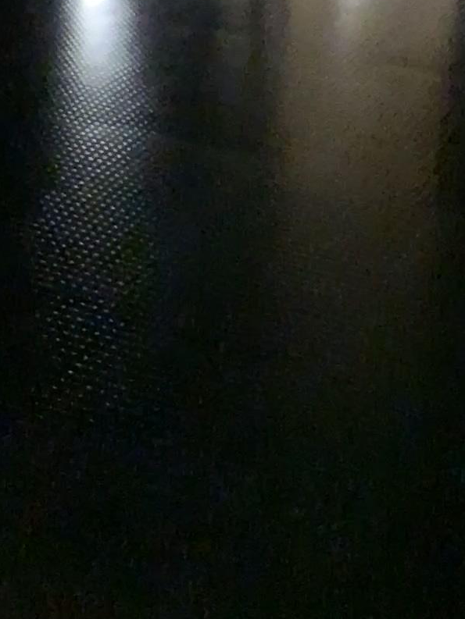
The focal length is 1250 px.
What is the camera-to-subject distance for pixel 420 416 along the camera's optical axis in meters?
2.79

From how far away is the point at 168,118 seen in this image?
4.26 metres

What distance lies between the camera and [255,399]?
2812 mm

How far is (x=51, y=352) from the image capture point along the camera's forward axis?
9.65 ft

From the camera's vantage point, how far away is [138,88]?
14.7 feet

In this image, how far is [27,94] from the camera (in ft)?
14.4

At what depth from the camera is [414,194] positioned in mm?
3799

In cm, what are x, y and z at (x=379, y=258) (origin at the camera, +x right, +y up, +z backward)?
(40, 14, -343)

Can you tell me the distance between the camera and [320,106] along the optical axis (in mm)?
4391

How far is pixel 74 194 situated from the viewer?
3700mm
